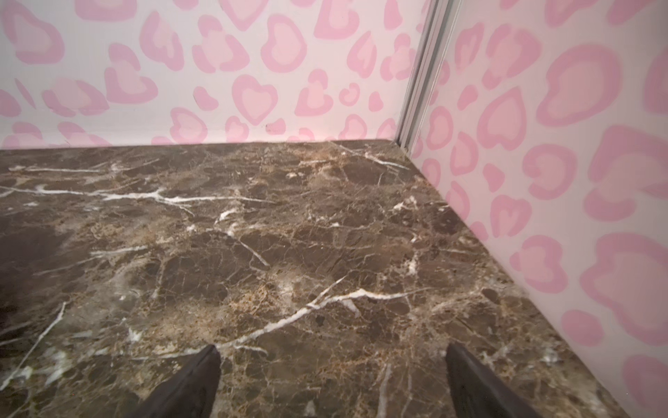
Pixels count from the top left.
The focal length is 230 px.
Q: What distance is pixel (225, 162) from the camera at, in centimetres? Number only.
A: 35.2
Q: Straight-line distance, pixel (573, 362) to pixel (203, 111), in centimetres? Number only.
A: 53.6
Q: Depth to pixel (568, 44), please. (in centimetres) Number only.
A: 24.2
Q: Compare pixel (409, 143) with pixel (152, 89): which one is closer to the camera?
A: pixel (152, 89)
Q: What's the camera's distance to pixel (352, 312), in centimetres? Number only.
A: 20.7
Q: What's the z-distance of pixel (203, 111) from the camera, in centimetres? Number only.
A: 39.2
